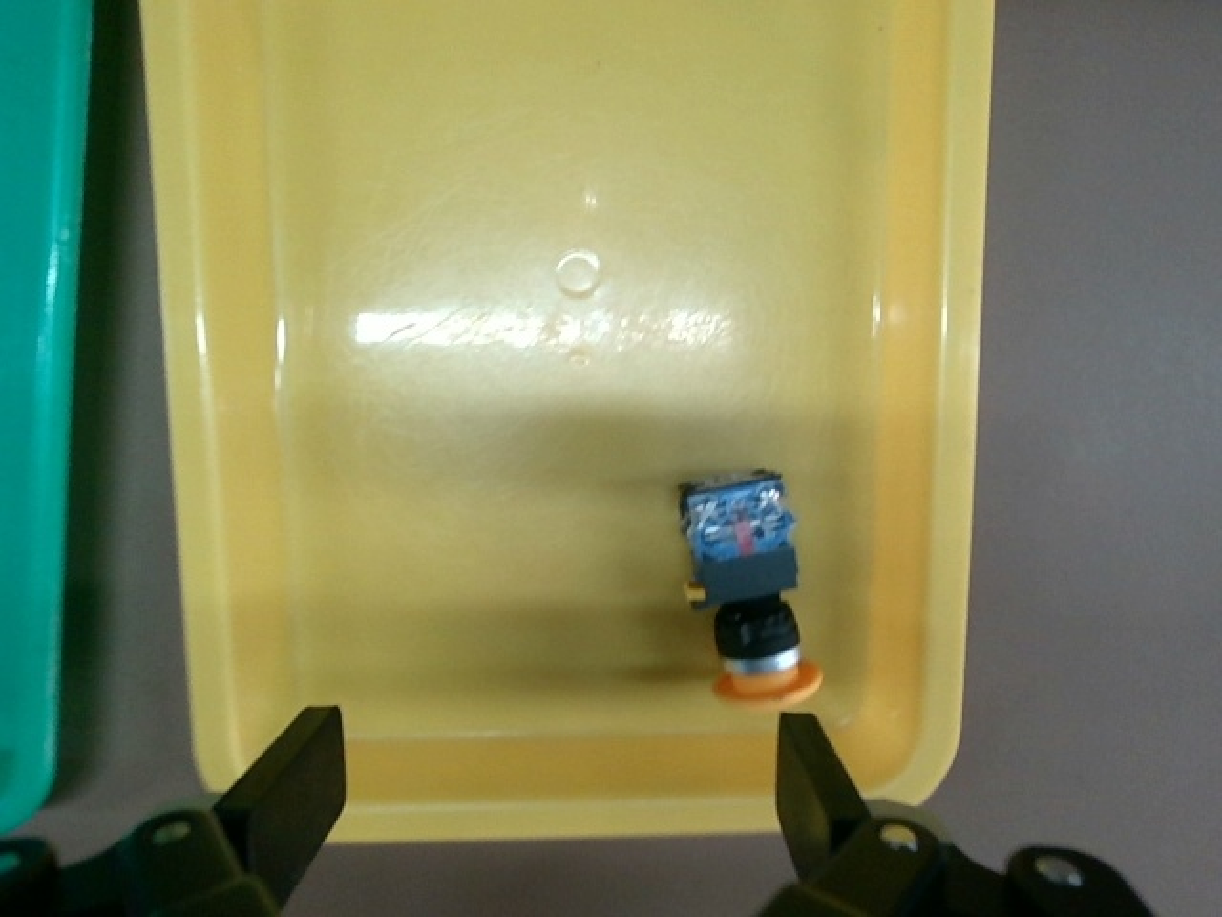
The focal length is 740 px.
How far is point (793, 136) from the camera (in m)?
0.259
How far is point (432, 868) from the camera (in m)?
0.286
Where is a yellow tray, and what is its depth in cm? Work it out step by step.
Location: (520, 266)
Endpoints: (172, 420), (972, 420)
Size in pixels = 972 - 172 = 800 px
Actual size: about 26.3 cm
Depth = focal length * actual size / size in pixels = 740 * 26.3 / 800 = 24.3 cm
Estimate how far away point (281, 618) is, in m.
0.269
